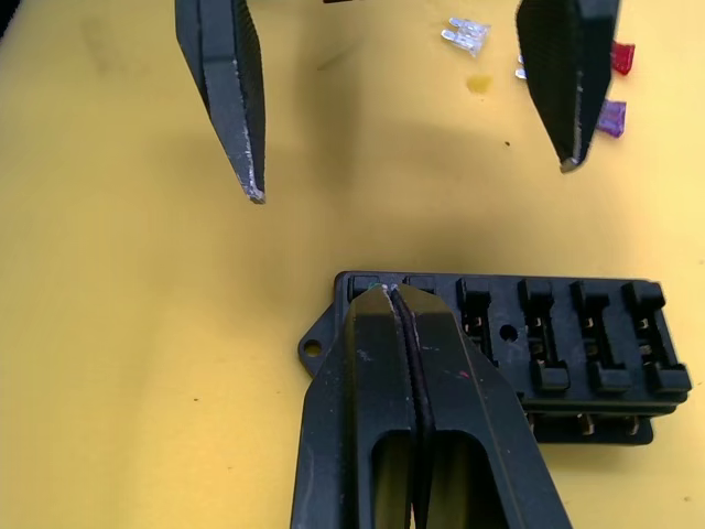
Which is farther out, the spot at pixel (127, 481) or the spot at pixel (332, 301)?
the spot at pixel (332, 301)
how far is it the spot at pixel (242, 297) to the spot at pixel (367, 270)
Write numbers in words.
four centimetres
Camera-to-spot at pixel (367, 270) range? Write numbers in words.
fourteen centimetres
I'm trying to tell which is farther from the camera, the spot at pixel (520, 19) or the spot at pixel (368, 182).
the spot at pixel (368, 182)
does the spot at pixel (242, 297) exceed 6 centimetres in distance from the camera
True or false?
true
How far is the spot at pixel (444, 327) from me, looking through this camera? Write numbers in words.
seven centimetres
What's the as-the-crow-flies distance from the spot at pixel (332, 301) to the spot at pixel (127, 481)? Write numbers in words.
seven centimetres
